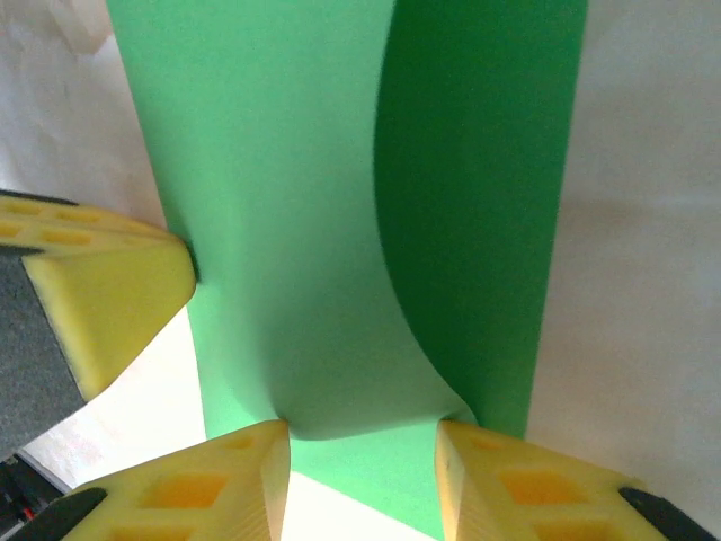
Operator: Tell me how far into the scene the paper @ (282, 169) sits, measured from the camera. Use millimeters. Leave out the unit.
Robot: 92
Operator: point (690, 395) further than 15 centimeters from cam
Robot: no
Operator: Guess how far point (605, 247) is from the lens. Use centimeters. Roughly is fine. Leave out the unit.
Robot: 7
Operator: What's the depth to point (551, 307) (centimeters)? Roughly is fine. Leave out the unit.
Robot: 7
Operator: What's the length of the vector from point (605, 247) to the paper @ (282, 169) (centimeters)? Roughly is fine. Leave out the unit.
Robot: 6
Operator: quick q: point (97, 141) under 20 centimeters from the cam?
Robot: yes
